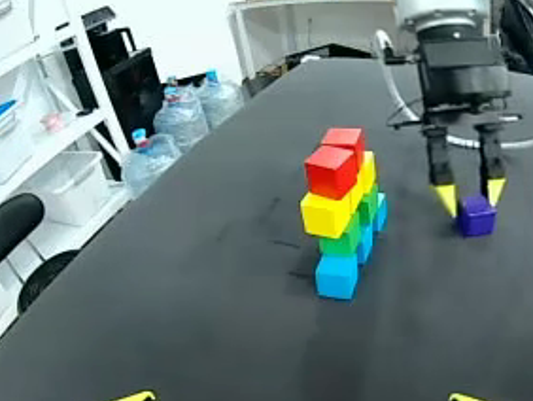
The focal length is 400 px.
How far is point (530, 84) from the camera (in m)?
0.666
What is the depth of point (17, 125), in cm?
117.1
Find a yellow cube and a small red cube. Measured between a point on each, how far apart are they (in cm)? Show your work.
Yellow cube: pixel (326, 216), depth ≈ 31.5 cm
Small red cube: pixel (339, 137), depth ≈ 33.0 cm
Offset across the image ≈ 7.2 cm
Depth offset = 33.0 - 31.5 = 1.5 cm
Total distance = sqrt(offset across the image^2 + depth offset^2) = sqrt(7.2^2 + 1.5^2) = 7.4 cm
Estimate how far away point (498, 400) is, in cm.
25.8
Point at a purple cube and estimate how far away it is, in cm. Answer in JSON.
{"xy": [477, 216], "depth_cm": 36.7}
